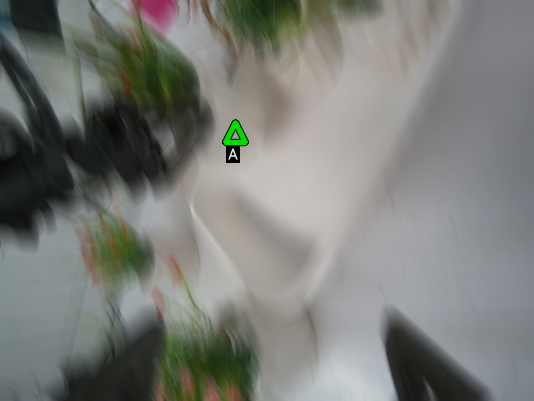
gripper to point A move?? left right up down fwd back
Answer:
Roughly 4.4 centimeters to the left, 4.0 centimeters up and 19.3 centimeters forward.
